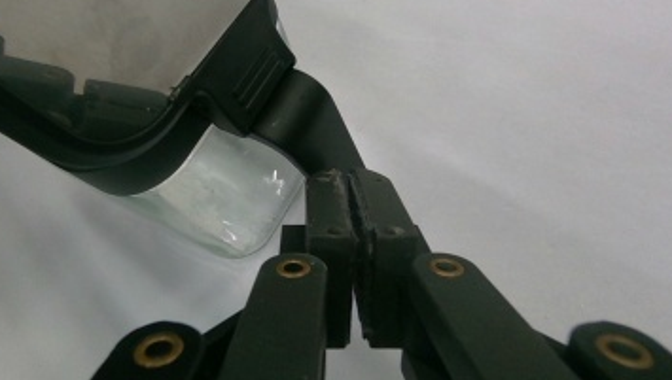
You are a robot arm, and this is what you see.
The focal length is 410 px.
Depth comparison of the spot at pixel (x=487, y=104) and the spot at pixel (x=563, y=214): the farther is the spot at pixel (x=487, y=104).
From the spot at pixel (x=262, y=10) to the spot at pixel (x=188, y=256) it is 11 cm.
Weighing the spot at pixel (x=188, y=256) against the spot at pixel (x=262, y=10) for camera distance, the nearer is the spot at pixel (x=262, y=10).
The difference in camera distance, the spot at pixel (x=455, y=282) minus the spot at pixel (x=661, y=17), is -9 cm.
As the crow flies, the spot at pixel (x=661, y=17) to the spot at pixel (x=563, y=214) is 9 cm.
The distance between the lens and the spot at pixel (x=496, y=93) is 16 cm.
